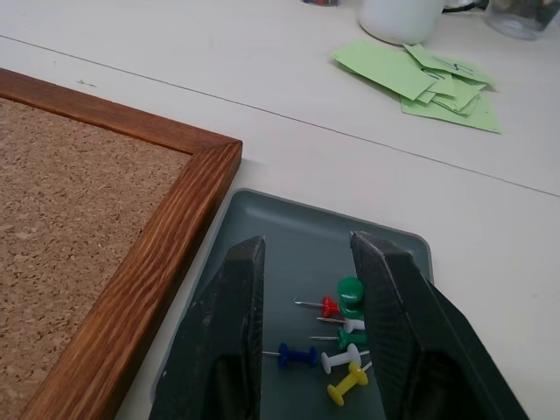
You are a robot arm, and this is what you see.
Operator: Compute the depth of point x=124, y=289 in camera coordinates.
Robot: 0.113 m
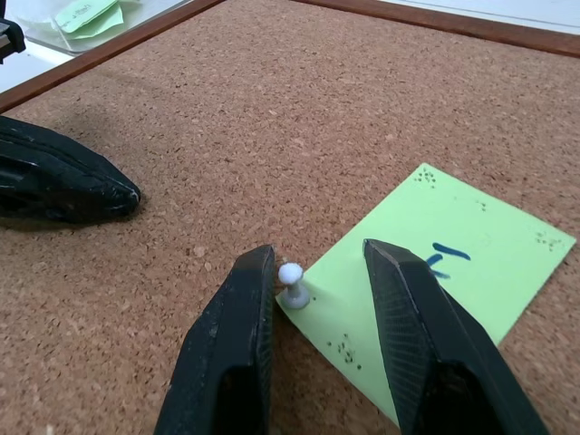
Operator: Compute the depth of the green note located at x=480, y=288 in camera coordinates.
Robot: 0.096 m
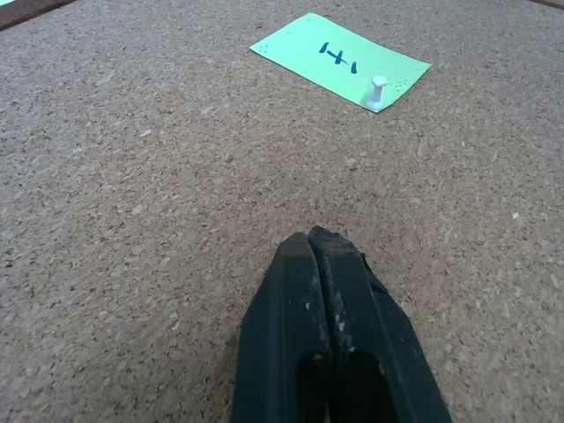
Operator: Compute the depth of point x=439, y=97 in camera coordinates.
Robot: 0.153 m
